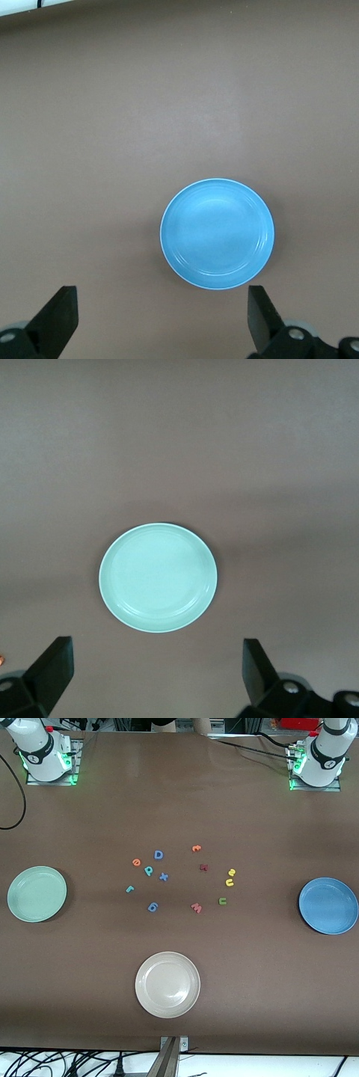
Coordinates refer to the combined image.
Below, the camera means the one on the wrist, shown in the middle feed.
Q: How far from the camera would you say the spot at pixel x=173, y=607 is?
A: 52.1 centimeters
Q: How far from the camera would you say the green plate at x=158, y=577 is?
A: 50.6 centimeters
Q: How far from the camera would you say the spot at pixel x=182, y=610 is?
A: 52.0 centimeters
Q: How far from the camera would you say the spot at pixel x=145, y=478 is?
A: 46.4 centimeters
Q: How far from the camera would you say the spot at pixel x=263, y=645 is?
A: 56.3 centimeters
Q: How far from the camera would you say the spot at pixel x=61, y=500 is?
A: 46.3 centimeters
